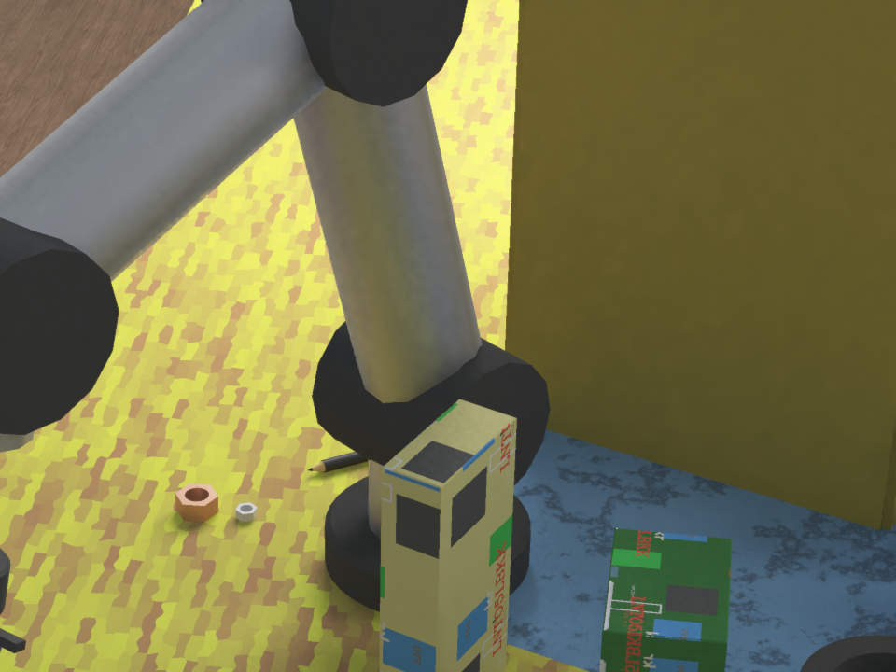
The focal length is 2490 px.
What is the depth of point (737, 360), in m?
1.700
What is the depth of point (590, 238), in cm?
171.3
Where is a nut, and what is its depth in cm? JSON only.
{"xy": [197, 502], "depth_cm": 169.3}
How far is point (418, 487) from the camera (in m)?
1.408
